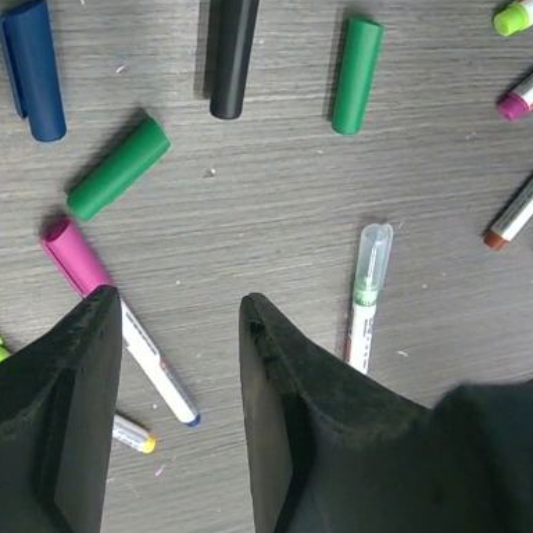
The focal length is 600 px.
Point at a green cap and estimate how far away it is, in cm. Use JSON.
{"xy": [365, 32], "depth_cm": 19.8}
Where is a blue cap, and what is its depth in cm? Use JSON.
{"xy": [25, 29], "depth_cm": 16.3}
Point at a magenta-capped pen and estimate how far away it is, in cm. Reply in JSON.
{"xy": [63, 240], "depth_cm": 20.8}
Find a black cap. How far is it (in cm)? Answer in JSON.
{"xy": [238, 0], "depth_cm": 17.6}
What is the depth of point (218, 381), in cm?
29.9
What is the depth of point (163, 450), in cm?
31.9
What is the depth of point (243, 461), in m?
0.350
